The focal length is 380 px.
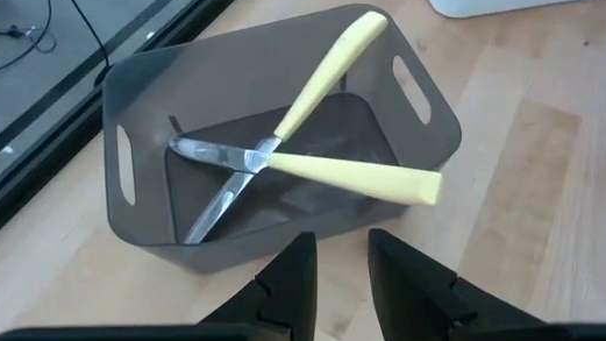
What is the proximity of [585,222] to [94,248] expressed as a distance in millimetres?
348

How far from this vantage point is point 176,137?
0.307m

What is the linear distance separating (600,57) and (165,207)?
1.310 ft

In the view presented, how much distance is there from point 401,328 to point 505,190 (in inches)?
9.35

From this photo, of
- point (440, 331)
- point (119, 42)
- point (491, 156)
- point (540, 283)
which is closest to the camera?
point (440, 331)

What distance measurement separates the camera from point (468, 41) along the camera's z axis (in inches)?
14.13

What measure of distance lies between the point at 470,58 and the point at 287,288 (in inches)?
13.48

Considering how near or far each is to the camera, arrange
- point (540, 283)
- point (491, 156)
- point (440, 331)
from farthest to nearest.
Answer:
point (491, 156) > point (540, 283) > point (440, 331)

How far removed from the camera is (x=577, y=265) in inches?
9.66

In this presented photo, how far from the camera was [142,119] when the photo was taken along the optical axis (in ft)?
0.884

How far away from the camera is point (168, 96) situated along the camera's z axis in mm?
281

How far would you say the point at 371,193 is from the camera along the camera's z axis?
0.209 m

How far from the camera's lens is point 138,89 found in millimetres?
258

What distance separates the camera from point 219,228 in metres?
0.271

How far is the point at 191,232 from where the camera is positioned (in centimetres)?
26.1

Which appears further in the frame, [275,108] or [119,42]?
[119,42]

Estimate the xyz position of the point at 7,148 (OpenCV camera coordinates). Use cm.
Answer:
(-109.7, -8.2, 138.8)

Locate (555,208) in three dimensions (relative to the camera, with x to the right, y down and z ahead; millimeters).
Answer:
(181, 28, 267)

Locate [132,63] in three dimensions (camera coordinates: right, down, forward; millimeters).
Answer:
(-111, -69, 244)

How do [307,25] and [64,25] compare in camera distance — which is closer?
[307,25]

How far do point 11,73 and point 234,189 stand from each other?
1.847 meters

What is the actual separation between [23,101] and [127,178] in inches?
65.49

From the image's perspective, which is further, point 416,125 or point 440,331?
point 416,125
